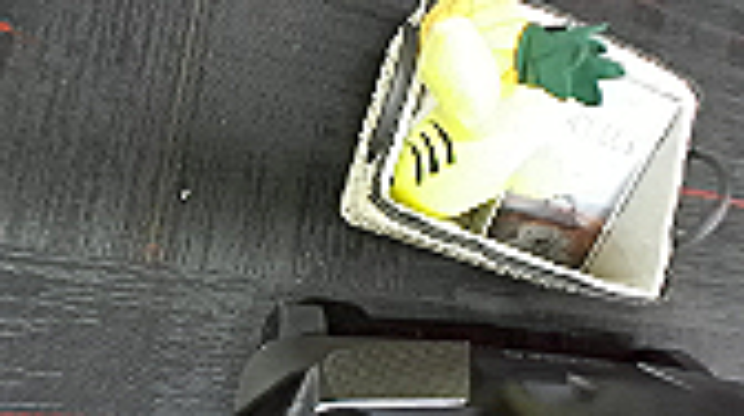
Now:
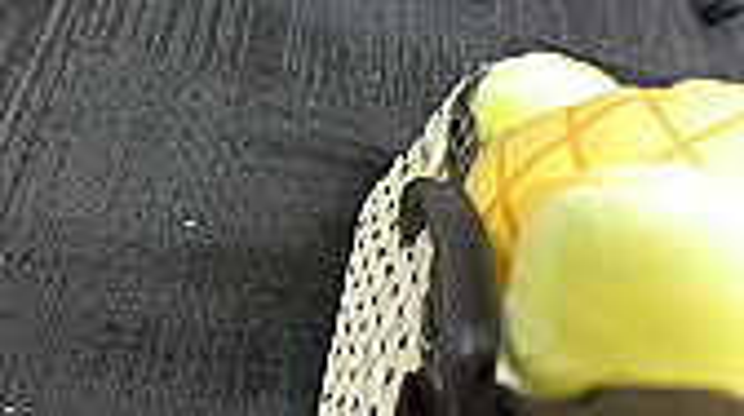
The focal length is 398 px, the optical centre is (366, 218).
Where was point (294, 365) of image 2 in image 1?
[347, 126]
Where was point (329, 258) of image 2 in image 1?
[369, 75]
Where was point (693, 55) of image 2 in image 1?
out of view
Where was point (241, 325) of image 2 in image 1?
[322, 103]
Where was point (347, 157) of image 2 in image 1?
[385, 14]
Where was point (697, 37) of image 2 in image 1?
out of view
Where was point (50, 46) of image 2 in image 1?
out of view
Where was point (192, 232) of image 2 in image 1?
[298, 51]
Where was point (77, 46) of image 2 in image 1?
out of view
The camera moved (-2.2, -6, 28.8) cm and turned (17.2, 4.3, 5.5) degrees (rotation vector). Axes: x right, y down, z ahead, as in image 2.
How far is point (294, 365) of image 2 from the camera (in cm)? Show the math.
Match in image 1: (347, 126)
Lens distortion: small
Corrected for the turn = (347, 126) rotated by (-17.2, -4.3, -5.5) degrees = (315, 250)
Disparity in y = 250 - 365 = -115 px
Pixels from centre = 250 - 218 = 32 px
Depth = (focal length * move down - pixels from centre * move ahead) / disparity = (398 * (-6) - 32 * 28.8) / (-115) = (-2388 - 921.6) / (-115) = -3309.6 / (-115) = 28.8 cm
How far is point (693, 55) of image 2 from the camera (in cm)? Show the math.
Match in image 1: out of view, so can't triangulate
Estimated depth ≈ 61.1 cm
